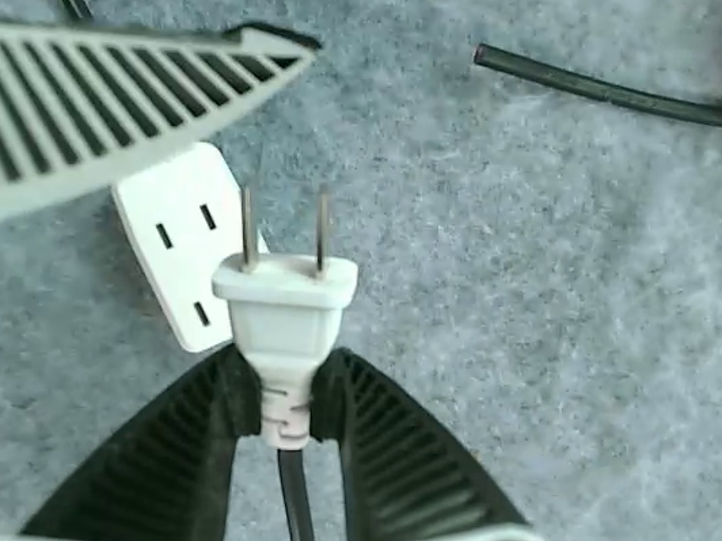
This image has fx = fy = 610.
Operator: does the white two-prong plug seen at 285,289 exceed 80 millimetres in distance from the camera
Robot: yes
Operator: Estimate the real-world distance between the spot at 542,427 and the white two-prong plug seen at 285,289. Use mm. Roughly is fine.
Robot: 129 millimetres
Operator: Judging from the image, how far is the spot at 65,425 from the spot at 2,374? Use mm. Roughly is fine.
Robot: 25 millimetres
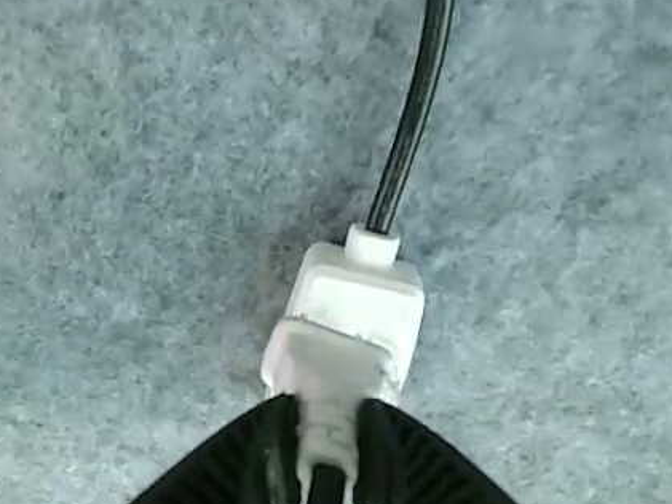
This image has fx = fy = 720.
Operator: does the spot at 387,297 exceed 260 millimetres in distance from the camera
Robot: no
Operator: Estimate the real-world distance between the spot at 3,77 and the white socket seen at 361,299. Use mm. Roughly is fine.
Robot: 88 millimetres
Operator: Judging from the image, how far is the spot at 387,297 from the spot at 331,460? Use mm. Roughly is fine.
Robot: 45 millimetres
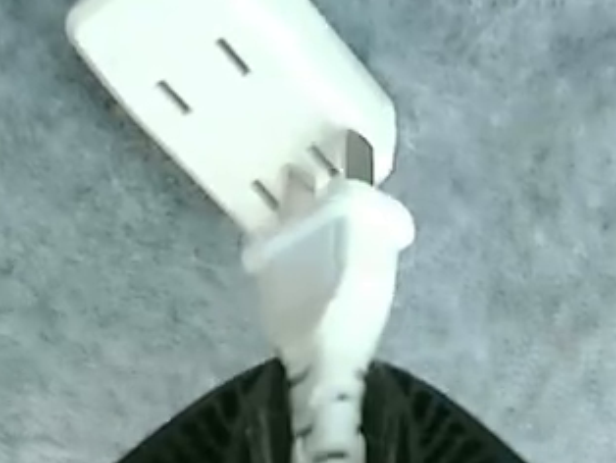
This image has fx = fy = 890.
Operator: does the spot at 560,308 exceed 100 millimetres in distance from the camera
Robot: yes
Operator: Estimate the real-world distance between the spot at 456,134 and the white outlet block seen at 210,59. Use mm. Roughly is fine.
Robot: 51 millimetres
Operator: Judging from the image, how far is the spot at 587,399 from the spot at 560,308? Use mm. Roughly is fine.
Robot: 28 millimetres
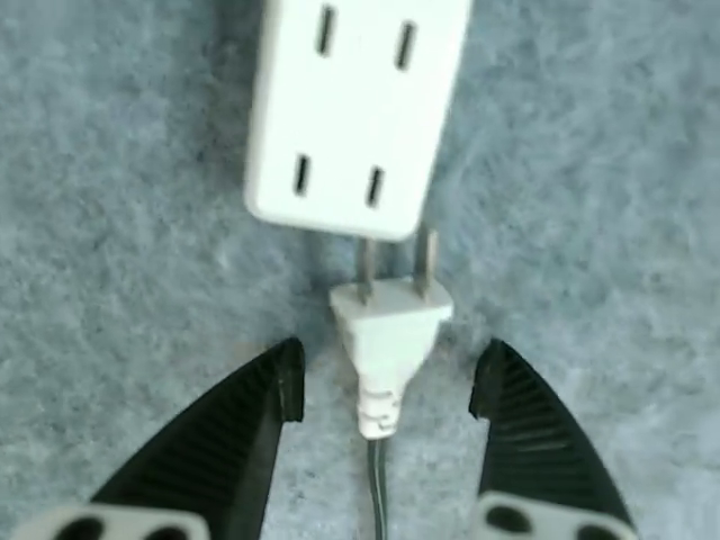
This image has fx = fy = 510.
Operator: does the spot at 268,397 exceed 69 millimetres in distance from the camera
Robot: yes
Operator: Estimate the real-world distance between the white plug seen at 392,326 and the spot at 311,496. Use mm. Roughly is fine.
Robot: 69 millimetres
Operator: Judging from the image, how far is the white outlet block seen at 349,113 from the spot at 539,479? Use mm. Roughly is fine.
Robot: 70 millimetres
